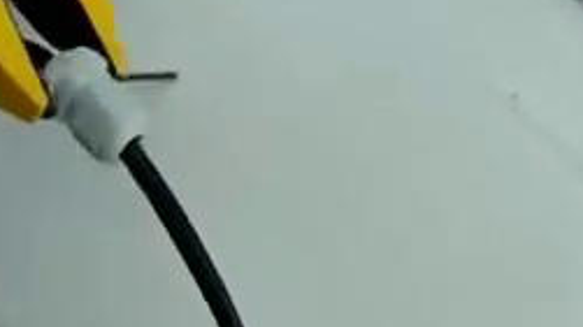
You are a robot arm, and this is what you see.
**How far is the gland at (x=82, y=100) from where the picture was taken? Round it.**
Somewhere near 0.12 metres.

